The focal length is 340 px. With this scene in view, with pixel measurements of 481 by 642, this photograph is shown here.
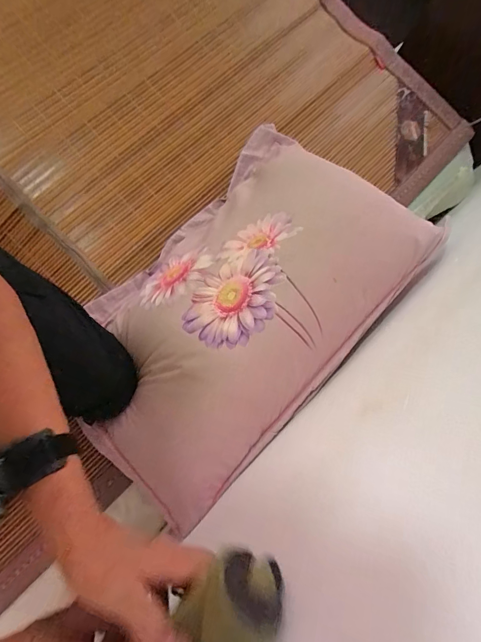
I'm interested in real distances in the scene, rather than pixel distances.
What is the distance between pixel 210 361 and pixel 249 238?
0.732 ft

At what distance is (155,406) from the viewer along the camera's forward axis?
0.555 m

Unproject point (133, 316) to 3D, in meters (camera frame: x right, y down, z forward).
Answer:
(-0.195, -0.008, 0.627)

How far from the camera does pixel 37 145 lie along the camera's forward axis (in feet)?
2.420

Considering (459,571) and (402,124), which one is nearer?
(459,571)

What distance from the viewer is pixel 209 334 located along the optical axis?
21.86 inches

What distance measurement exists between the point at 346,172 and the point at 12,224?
0.685 meters

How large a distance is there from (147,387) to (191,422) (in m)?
0.094

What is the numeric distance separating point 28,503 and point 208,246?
46.1 centimetres

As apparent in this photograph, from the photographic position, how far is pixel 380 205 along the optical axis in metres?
0.611

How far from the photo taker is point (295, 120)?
966 mm

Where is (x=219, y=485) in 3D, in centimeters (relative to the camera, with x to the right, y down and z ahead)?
(-3.3, 25.8, 53.6)

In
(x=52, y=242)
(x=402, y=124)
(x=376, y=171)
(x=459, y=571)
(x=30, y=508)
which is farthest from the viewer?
(x=376, y=171)

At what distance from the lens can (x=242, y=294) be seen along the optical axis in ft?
1.857

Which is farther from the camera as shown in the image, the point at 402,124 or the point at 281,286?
the point at 402,124

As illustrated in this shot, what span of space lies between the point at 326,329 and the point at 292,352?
0.234 feet

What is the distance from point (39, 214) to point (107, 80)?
387 mm

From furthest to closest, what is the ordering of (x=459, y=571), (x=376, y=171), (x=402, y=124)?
(x=376, y=171) > (x=402, y=124) > (x=459, y=571)

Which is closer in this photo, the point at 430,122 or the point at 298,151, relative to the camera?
the point at 298,151

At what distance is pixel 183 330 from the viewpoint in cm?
56.4

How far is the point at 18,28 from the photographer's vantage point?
0.799 meters

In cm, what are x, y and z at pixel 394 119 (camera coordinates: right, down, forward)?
(38.1, -50.0, 85.1)

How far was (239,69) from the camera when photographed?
2.627 feet
